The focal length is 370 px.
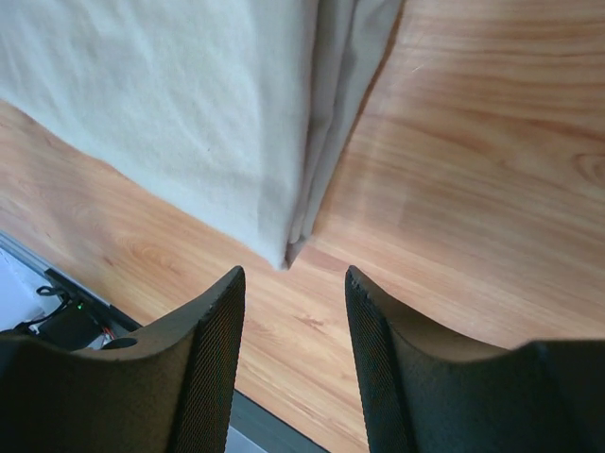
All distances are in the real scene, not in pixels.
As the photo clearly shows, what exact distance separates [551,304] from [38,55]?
0.261m

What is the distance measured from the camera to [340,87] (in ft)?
0.416

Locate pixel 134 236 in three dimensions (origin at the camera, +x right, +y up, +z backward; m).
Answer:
(-0.141, -0.010, -0.315)

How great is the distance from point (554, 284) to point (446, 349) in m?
0.095

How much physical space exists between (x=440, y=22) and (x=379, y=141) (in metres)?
0.044

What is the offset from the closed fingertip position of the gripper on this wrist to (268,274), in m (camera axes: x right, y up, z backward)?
(-0.018, -0.011, -0.085)

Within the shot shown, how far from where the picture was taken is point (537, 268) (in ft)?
0.440

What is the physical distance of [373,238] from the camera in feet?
0.555

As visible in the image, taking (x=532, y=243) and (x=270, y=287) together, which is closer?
(x=532, y=243)

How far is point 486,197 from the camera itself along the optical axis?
0.424 ft

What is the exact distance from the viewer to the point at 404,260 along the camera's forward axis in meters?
0.166

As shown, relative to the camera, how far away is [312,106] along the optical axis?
0.124 metres

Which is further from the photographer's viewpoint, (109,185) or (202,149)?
(109,185)

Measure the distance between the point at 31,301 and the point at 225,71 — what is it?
883 mm

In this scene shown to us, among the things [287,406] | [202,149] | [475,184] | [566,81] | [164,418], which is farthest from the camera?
[287,406]

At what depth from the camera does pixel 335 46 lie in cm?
11.3

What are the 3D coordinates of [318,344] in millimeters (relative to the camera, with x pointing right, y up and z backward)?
(14, -83, -253)

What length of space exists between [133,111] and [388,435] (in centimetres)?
16.2

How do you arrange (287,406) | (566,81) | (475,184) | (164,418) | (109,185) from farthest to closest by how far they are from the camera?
(287,406), (109,185), (475,184), (566,81), (164,418)

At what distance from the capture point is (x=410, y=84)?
0.397 feet

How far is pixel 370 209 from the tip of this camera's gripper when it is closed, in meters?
0.044

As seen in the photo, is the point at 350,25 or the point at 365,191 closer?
the point at 350,25

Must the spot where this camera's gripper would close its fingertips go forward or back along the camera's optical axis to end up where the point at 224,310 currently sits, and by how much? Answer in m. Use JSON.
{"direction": "back", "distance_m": 0.043}

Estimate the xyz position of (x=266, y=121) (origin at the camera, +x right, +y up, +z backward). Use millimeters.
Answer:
(-11, 36, -128)

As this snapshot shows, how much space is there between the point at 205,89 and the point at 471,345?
0.118 m

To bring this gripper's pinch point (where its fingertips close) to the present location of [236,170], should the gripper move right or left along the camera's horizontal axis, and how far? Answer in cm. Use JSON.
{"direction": "left", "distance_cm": 2.4}

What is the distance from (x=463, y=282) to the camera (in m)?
0.156
